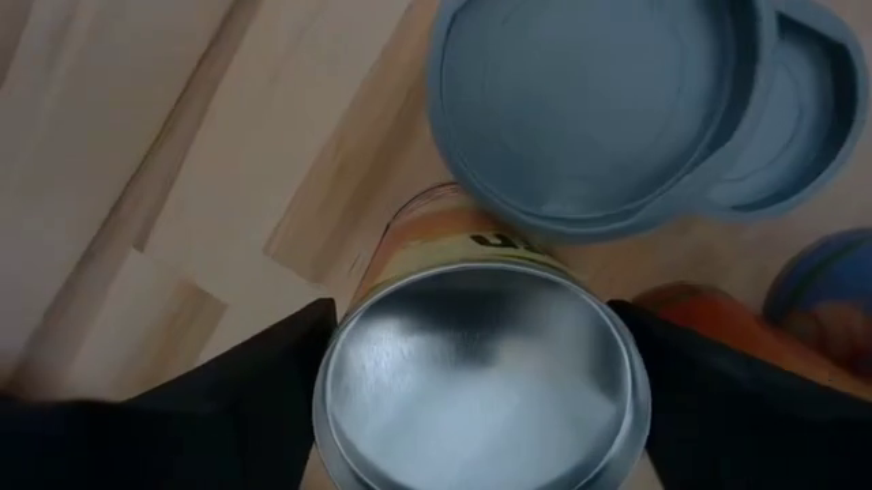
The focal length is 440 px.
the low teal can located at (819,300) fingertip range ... 136 mm.
